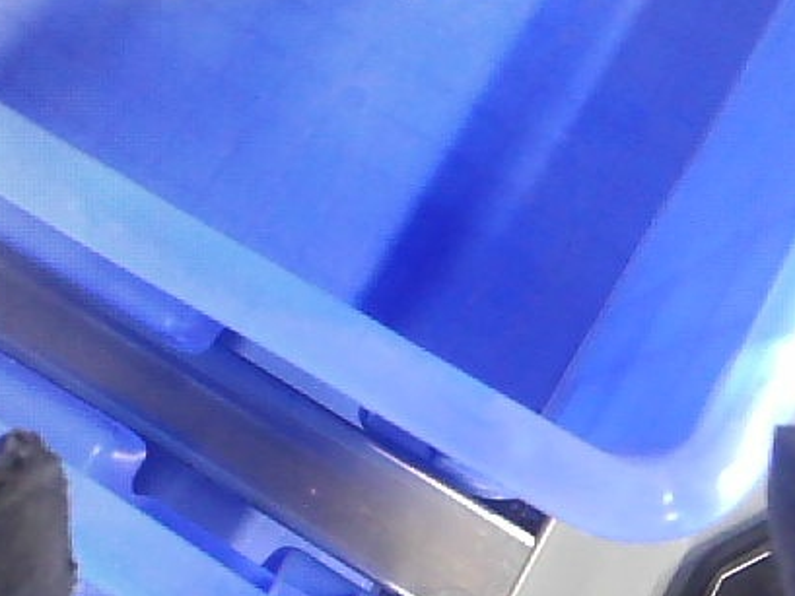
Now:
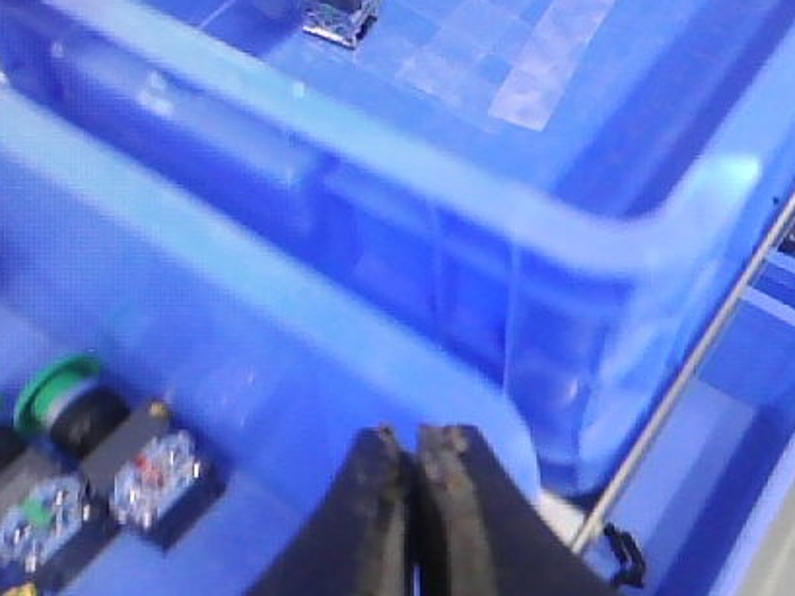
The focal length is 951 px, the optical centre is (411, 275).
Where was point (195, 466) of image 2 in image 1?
hidden
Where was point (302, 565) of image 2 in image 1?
on the gripper
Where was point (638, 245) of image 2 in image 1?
[665, 491]
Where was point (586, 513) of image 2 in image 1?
[534, 526]
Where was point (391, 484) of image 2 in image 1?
on the gripper
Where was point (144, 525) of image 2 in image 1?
out of view
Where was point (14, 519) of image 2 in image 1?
out of view
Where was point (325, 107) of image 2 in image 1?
[219, 255]
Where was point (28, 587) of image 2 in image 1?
out of view
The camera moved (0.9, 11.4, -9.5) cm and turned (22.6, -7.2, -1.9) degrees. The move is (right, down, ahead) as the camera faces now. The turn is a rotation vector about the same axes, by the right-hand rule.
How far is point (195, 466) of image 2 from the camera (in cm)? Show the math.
In image 1: hidden, so can't triangulate
Depth by eye: about 34.7 cm
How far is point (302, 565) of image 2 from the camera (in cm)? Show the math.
In image 1: it moves with the camera, so can't triangulate
Depth by eye: about 8.5 cm
